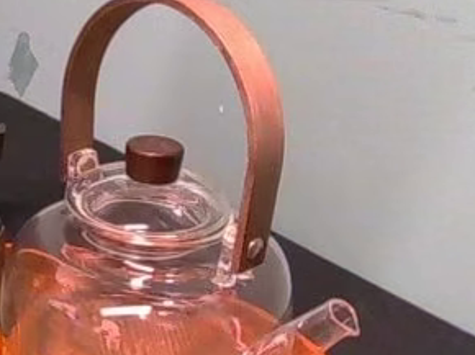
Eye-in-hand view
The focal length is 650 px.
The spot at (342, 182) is 5.6 cm above the table.
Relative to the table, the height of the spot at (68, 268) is 7.3 cm.
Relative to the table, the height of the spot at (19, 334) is 4.0 cm.
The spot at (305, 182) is 4.5 cm above the table.
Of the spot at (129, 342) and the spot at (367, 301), the spot at (129, 342) is higher.
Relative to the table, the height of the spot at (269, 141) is 14.2 cm.
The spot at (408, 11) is 17.7 cm above the table.
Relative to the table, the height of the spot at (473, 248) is 4.9 cm.
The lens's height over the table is 21.2 cm.
